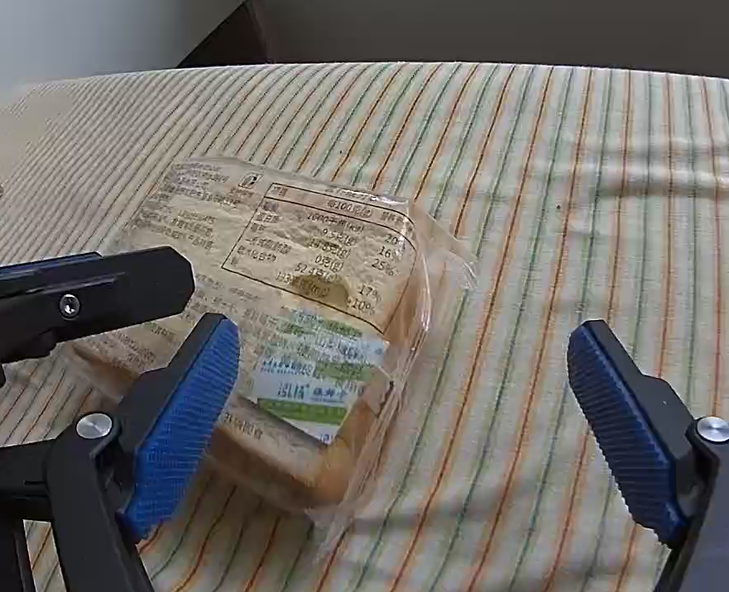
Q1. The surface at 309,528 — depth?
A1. The surface at 309,528 has a depth from the camera of 13.1cm.

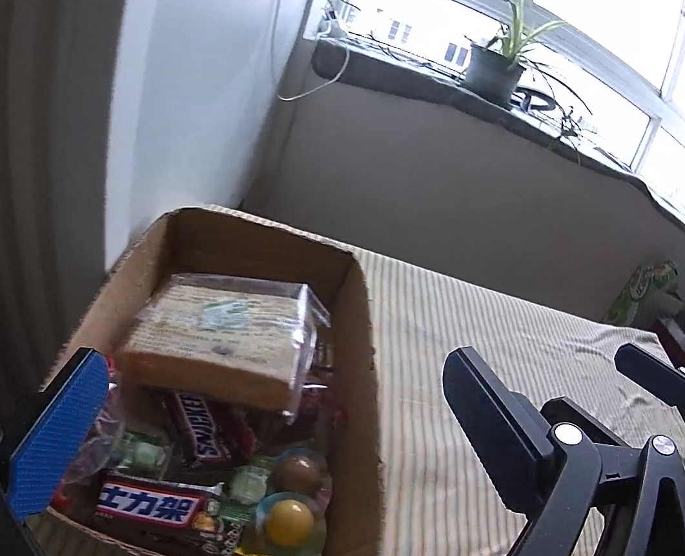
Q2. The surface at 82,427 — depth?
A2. The surface at 82,427 has a depth from the camera of 8.1cm.

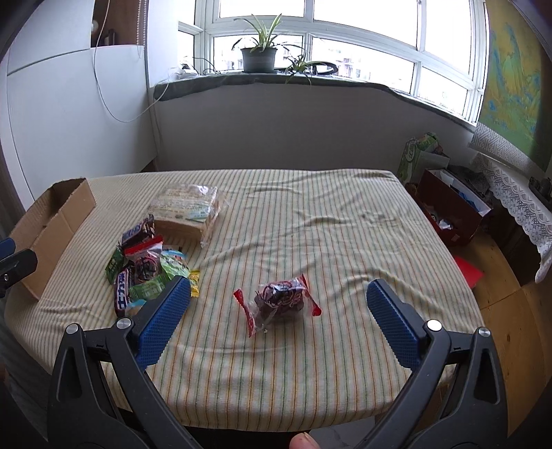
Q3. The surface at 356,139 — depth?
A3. The surface at 356,139 has a depth from the camera of 76.2cm.

